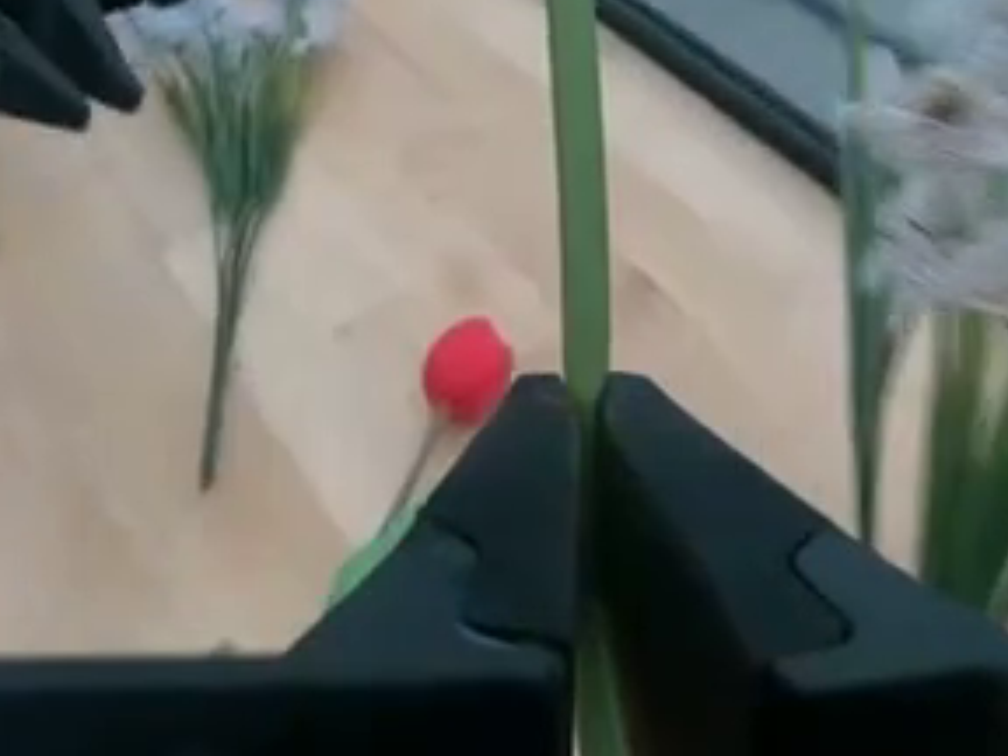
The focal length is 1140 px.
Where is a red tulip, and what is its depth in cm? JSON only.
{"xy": [470, 358], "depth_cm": 47.6}
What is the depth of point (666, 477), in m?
0.082
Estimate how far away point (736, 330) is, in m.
0.521
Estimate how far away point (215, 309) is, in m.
0.541
